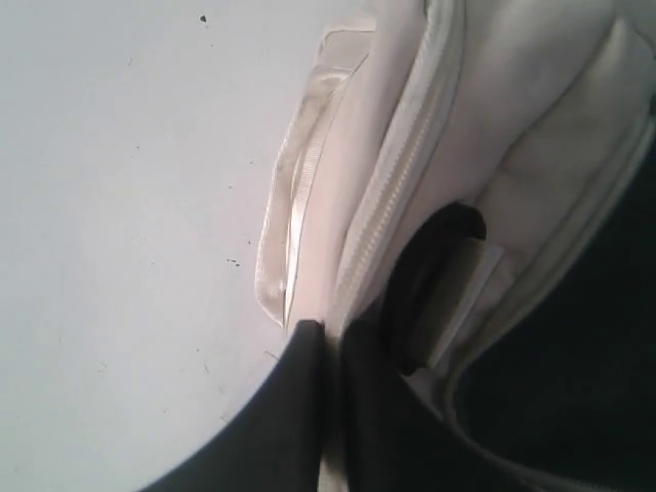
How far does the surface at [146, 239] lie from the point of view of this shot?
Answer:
That's 33.1 centimeters.
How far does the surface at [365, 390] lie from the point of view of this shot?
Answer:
That's 8.5 centimeters.
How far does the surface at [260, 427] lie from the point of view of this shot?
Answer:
That's 7.4 centimeters.
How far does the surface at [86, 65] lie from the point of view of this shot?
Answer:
That's 33.7 centimeters.
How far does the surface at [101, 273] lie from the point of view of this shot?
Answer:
That's 32.9 centimeters.
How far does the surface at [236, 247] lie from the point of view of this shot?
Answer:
That's 33.2 centimeters.
